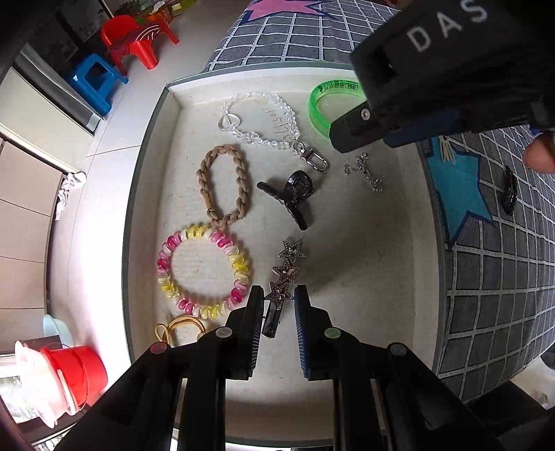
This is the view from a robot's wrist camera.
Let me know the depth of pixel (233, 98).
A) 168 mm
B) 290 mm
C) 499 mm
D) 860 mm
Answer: A
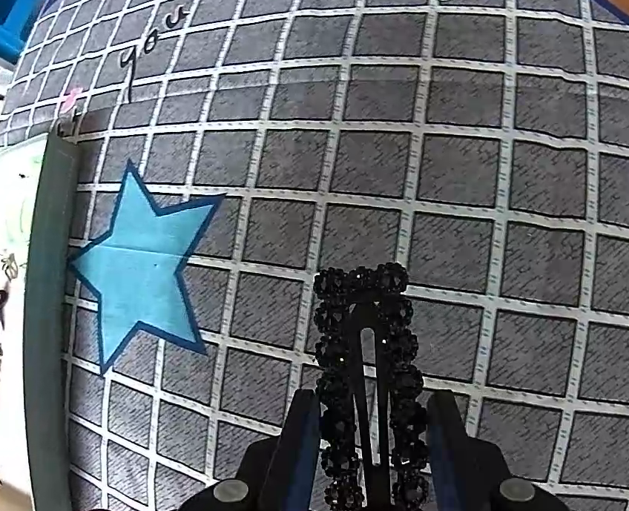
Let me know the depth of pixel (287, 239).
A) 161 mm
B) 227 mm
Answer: B
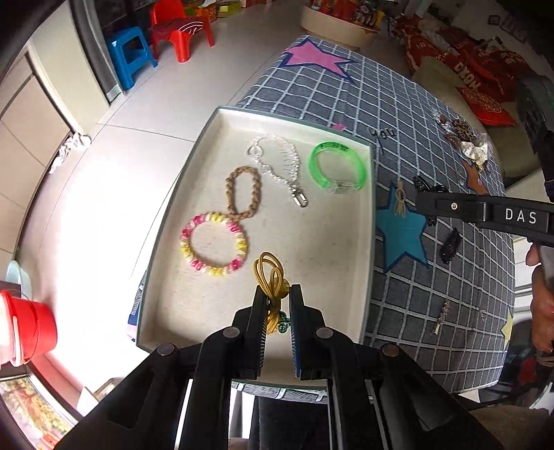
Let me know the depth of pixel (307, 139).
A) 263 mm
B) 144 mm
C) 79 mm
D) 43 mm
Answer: A
